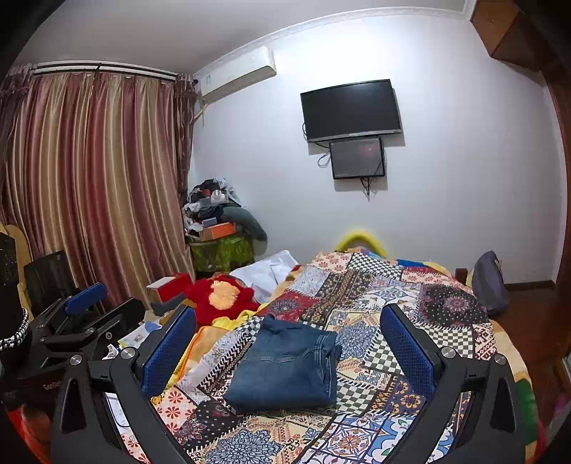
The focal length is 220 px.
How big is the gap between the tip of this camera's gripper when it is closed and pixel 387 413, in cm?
35.2

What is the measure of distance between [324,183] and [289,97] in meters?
0.821

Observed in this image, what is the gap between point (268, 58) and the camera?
1.440 metres

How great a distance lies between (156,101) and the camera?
62.83 inches

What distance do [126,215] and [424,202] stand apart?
2.311 meters

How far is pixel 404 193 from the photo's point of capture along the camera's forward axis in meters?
1.443

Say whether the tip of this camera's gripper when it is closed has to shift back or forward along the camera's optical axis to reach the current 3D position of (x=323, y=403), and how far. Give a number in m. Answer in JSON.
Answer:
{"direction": "forward", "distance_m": 0.158}

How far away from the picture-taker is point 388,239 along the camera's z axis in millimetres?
1595

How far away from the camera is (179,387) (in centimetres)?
43.3

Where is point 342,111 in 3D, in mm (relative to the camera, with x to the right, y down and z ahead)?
(405, -967, 1402)

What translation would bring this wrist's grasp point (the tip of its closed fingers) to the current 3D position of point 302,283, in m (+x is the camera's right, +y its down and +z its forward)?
(0.057, 0.139, 0.752)

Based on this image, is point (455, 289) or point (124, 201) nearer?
point (455, 289)

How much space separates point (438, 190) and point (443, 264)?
1.926 ft

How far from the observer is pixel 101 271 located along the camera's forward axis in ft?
3.928

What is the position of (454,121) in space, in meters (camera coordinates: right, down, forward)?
(1.229, -0.877, 1.090)

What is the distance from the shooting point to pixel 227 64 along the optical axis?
1586 millimetres

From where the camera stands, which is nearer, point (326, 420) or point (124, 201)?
point (326, 420)

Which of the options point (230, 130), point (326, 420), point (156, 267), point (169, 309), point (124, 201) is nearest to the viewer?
point (326, 420)

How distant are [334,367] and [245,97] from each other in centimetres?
219.9

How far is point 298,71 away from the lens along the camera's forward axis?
4.873ft

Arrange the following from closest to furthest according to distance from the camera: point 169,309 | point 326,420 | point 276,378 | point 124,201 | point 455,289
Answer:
1. point 326,420
2. point 276,378
3. point 455,289
4. point 169,309
5. point 124,201

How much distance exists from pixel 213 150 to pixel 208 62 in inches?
41.68

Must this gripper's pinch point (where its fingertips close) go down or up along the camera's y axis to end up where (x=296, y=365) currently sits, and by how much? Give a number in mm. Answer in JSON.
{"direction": "down", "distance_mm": 224}

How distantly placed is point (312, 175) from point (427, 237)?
41.39 inches

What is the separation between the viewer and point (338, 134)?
1472 mm

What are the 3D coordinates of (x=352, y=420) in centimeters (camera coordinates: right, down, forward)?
(10.6, 29.6, 25.8)

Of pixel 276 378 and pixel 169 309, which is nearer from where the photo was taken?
pixel 276 378
